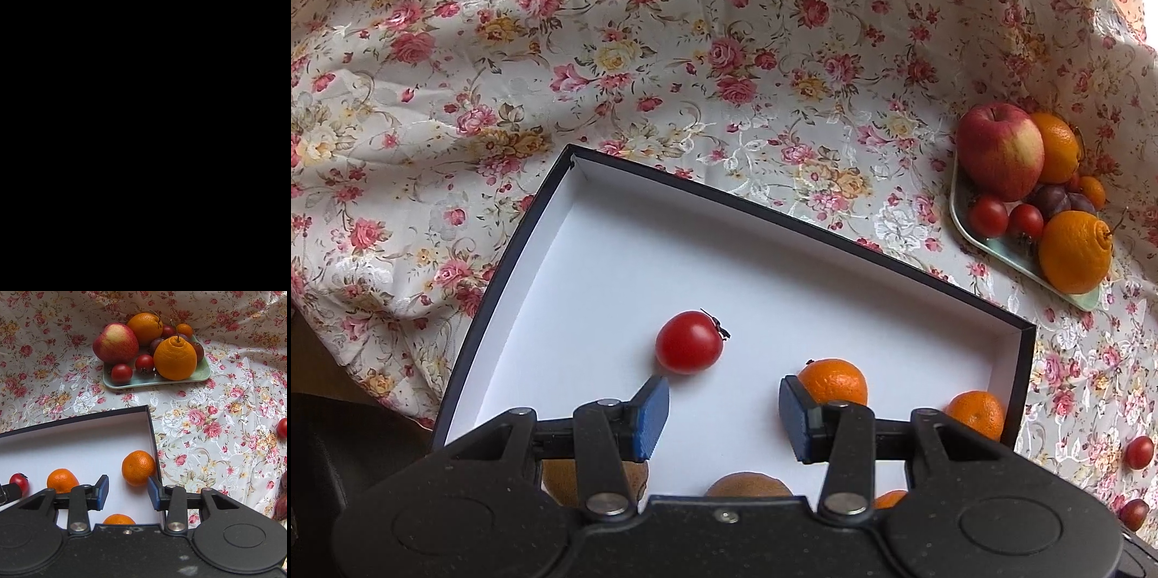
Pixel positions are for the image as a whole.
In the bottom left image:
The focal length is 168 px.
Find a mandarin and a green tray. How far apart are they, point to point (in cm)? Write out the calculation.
Mandarin: pixel (138, 467), depth ≈ 17.3 cm
Green tray: pixel (206, 372), depth ≈ 24.5 cm
Difference in the image plane ≈ 18.4 cm
Depth difference = 24.5 - 17.3 = 7.2 cm
Total distance = √(difference in the image plane² + depth difference²) = √(18.4² + 7.2²) = 19.8 cm
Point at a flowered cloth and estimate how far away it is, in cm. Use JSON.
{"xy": [12, 358], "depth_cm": 24.0}
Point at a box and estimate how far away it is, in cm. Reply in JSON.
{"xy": [152, 434], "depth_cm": 18.1}
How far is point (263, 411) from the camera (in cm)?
21.0
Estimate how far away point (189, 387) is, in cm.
24.5
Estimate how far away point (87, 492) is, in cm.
9.5
